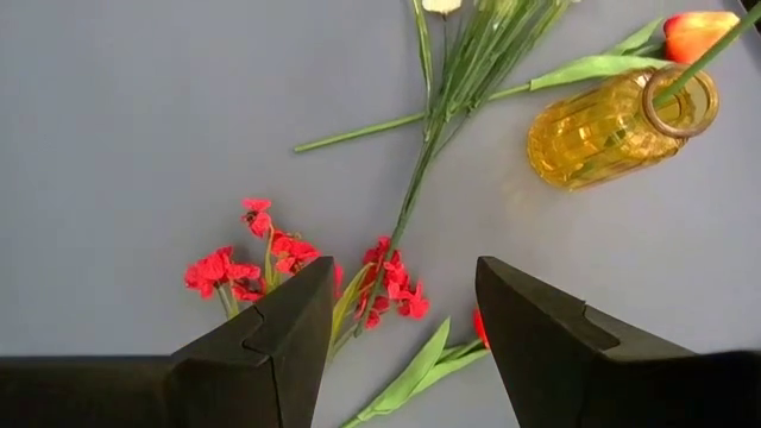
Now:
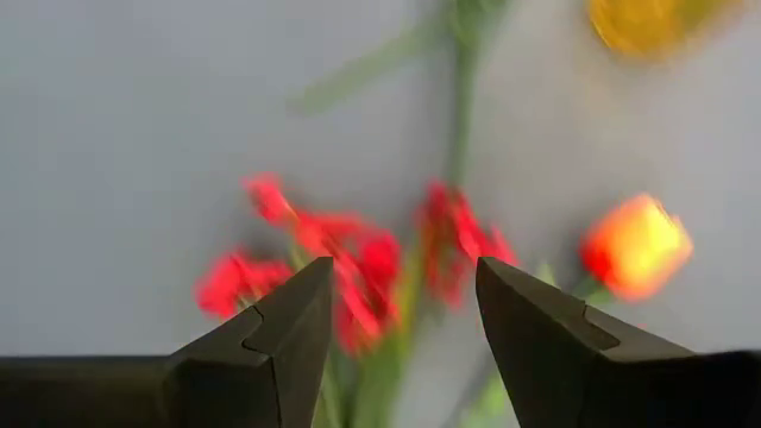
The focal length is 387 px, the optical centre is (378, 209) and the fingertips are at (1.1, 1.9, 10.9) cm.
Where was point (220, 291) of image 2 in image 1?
[205, 276]
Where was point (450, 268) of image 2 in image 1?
[375, 301]
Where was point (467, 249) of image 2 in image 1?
[390, 291]
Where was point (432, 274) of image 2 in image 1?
[361, 302]
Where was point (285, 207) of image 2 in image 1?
[266, 225]
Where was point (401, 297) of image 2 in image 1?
[335, 313]
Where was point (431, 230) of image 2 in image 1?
[369, 270]
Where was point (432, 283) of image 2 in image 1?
[360, 309]
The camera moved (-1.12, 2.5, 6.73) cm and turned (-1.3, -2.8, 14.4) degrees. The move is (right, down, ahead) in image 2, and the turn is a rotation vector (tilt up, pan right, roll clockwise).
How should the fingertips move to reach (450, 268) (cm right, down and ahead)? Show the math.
Same point in image 1: (375, 301)
Lens distortion: small
With the camera's turn undone = (375, 301) rotated by (1.3, 2.8, -14.4) degrees = (416, 288)
Parallax in x = 416 - 450 = -34 px
Pixels from centre = 416 - 378 = 38 px
Depth = (focal length * move right - pixels from centre * move ahead) / parallax = (387 * (-1.12) - 38 * 6.73) / (-34) = (-433.44 - 255.74) / (-34) = -689.18 / (-34) = 20.3 cm
Right of the camera = (x - centre x) * depth / focal length = (450 - 378) * 20.3 / 387 = 3.8 cm
Down from the camera = (y - centre y) * depth / focal length = (268 - 209) * 20.3 / 387 = 3.1 cm
Offset = (right, down, depth) - fingertips = (3.8, 3.1, 20.3) - (1.1, 1.9, 10.9) = (2.7, 1.2, 9.4) cm
Between the fingers? no
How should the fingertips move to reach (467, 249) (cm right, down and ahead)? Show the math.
Same point in image 1: (390, 291)
Lens distortion: small
With the camera's turn undone = (390, 291) rotated by (1.3, 2.8, -14.4) degrees = (428, 274)
Parallax in x = 428 - 467 = -39 px
Pixels from centre = 428 - 378 = 50 px
Depth = (focal length * move right - pixels from centre * move ahead) / parallax = (387 * (-1.12) - 50 * 6.73) / (-39) = (-433.44 - 336.5) / (-39) = -769.94 / (-39) = 19.7 cm
Right of the camera = (x - centre x) * depth / focal length = (467 - 378) * 19.7 / 387 = 4.5 cm
Down from the camera = (y - centre y) * depth / focal length = (249 - 209) * 19.7 / 387 = 2.0 cm
Offset = (right, down, depth) - fingertips = (4.5, 2.0, 19.7) - (1.1, 1.9, 10.9) = (3.4, 0.1, 8.8) cm
Between the fingers? no
